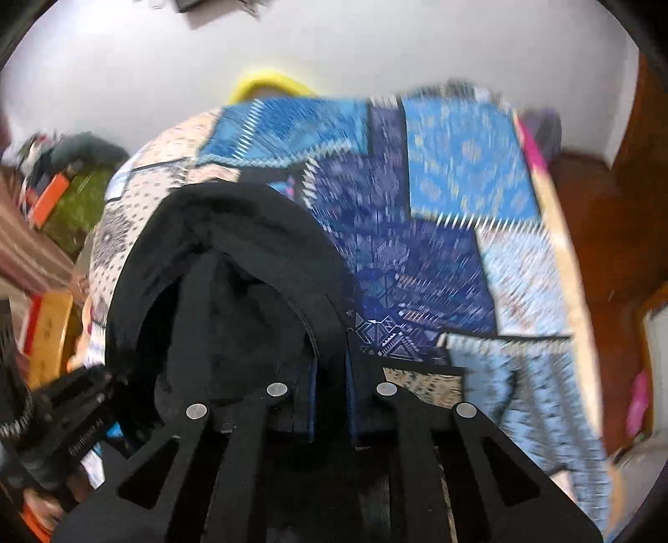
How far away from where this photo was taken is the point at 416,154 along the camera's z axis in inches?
11.93

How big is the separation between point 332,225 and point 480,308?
17.4 cm

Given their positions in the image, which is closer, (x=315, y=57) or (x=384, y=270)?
(x=384, y=270)

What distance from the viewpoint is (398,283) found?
0.232 meters

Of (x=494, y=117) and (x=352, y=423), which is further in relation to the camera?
(x=494, y=117)

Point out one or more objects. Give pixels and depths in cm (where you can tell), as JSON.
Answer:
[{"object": "wooden floor", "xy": [593, 234]}, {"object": "bed", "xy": [459, 167], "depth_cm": 29.8}, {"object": "garment", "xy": [234, 284]}]

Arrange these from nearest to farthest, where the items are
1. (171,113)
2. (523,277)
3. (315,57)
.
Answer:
(523,277), (315,57), (171,113)

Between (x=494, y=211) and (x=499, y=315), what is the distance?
151 mm

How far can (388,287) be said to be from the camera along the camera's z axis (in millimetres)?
230

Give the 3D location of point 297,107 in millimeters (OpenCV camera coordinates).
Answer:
(-45, -280, 354)

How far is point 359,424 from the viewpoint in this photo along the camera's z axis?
0.067 m

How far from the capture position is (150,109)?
0.838 metres

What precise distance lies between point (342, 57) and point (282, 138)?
2.625 feet

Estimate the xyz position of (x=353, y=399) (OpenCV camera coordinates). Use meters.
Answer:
(0.009, 0.039, 0.077)

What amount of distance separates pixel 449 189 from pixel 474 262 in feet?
0.360

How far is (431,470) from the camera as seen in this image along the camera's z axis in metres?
0.045

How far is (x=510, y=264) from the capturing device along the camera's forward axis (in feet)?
0.802

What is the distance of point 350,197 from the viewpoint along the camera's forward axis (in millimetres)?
285
